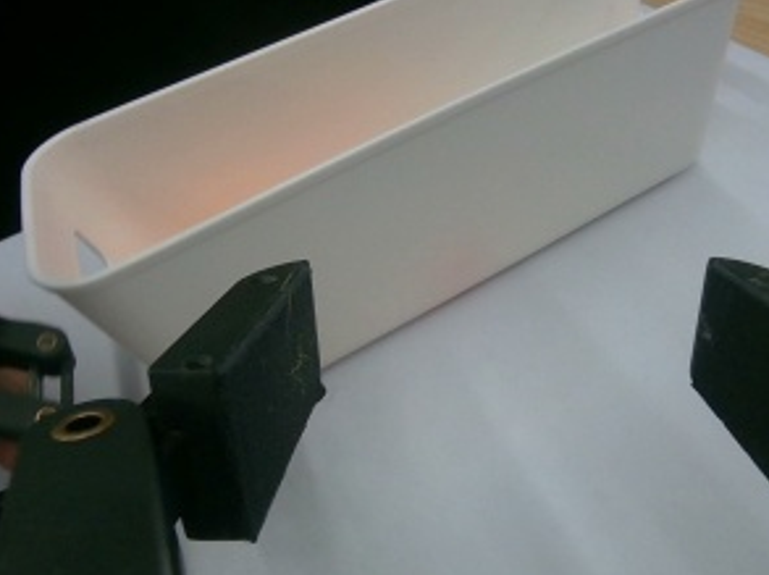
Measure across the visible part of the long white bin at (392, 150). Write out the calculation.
Physical span: about 25.4 cm
Edges: (67, 299), (729, 30)
Span in pixels = sqrt((729 - 67)^2 + (299 - 30)^2) = 715 px
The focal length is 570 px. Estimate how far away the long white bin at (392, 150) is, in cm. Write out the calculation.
Depth = focal length * physical span / span in pixels = 570 * 25.4 / 715 = 20.2 cm
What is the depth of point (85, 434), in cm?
6.8
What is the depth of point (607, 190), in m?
0.259
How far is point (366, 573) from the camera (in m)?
0.191
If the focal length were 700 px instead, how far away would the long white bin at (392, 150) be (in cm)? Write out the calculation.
Depth = focal length * physical span / span in pixels = 700 * 25.4 / 715 = 24.9 cm
